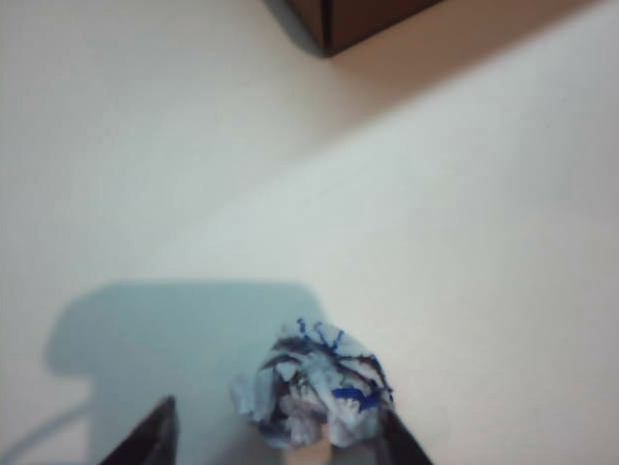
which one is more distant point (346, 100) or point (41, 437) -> Point (346, 100)
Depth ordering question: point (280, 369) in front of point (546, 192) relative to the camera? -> Yes
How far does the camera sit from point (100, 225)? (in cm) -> Roughly 15.4 centimetres
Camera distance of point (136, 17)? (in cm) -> Roughly 17.9 centimetres
